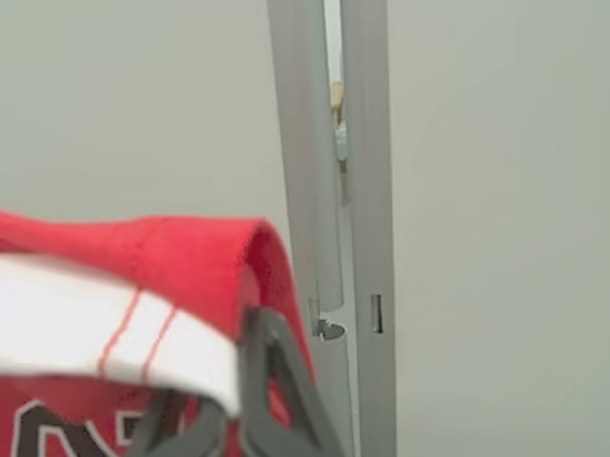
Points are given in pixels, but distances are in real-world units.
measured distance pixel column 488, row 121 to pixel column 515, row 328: 6.4 inches
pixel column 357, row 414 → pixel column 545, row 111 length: 11.4 inches
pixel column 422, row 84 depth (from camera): 21.7 inches
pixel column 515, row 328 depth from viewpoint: 23.6 inches
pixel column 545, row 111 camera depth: 21.3 inches
